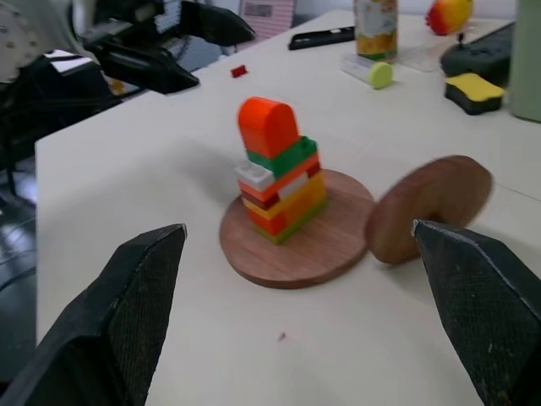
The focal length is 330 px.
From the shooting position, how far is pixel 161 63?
21.8 centimetres

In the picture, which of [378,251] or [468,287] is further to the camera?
[378,251]

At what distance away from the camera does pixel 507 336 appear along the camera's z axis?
0.06 m

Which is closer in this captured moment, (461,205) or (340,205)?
(461,205)

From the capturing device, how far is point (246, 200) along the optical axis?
0.28 m

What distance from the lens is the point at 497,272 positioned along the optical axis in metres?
0.07

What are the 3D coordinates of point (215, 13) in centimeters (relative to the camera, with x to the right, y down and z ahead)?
(-4.1, -15.2, 26.2)

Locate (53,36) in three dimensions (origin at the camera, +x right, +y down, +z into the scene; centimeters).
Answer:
(-17.7, -13.9, 27.2)

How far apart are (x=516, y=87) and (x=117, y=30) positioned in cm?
38.2

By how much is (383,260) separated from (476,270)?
0.548ft

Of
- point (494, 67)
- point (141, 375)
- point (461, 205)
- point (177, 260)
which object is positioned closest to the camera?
point (141, 375)

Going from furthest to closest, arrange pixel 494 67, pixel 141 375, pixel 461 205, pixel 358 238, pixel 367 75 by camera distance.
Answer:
pixel 367 75
pixel 494 67
pixel 358 238
pixel 461 205
pixel 141 375

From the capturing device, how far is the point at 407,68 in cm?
51.3

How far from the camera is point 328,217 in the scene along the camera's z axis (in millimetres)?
291

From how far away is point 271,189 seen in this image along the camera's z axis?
253 millimetres

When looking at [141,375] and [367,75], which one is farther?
[367,75]

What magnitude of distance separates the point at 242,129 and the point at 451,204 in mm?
151

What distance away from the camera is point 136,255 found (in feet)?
0.24

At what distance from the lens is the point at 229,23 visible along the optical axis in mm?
262

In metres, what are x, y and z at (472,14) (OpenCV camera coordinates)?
(0.375, -0.346, 0.601)

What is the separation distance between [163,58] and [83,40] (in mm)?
70

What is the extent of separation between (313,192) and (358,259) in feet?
0.22

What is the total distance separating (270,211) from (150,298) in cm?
18.9
